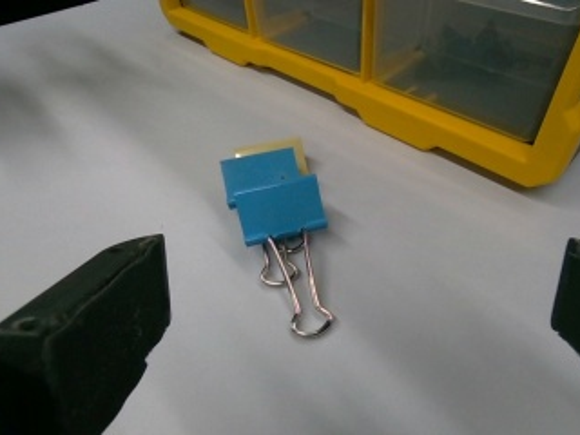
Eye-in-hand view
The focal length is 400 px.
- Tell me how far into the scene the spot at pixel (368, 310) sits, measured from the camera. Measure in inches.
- Somewhere near 6.9 inches.
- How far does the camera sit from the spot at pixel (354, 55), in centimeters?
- Roughly 26.3 centimeters from the viewpoint.
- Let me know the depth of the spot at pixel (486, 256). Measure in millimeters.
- The depth is 188 millimeters.
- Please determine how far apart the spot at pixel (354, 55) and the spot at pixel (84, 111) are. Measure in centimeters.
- My estimate is 22.0 centimeters.
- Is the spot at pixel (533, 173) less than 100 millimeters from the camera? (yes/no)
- no
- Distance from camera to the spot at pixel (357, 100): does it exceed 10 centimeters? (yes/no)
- yes
